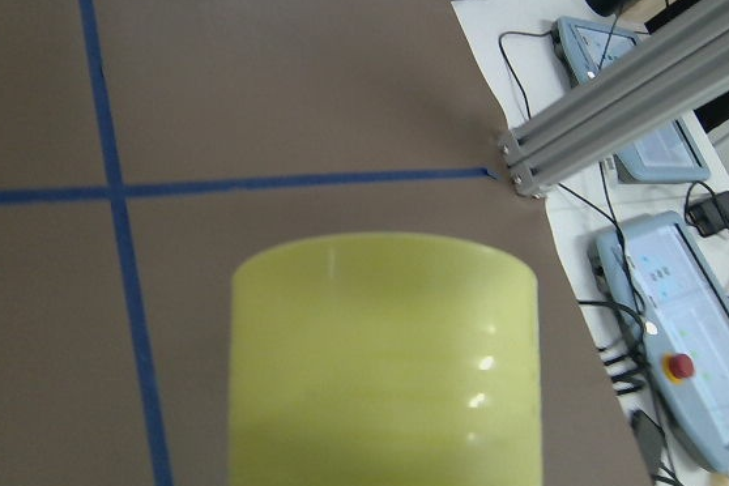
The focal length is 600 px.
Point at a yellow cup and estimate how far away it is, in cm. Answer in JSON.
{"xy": [386, 378], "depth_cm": 11.7}
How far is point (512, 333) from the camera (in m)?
0.131
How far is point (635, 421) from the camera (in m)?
0.667
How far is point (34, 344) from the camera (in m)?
0.327
